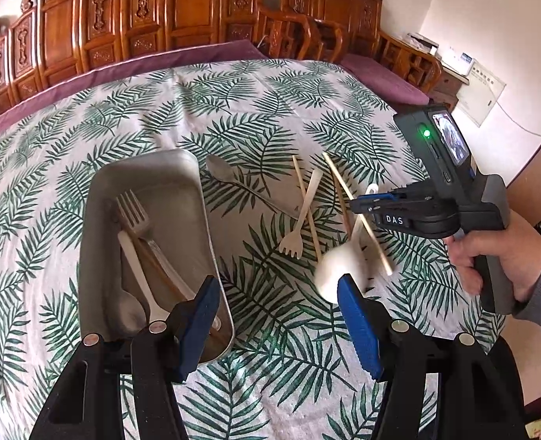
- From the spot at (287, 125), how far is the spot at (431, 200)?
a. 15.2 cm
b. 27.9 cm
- b
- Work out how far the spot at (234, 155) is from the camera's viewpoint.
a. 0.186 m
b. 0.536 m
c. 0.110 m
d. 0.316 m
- d
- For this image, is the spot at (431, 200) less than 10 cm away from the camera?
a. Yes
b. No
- b
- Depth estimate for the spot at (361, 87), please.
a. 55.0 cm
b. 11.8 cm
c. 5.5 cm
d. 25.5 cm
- a
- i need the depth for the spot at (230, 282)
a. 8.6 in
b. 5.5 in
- a
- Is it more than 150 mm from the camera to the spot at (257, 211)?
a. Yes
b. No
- a
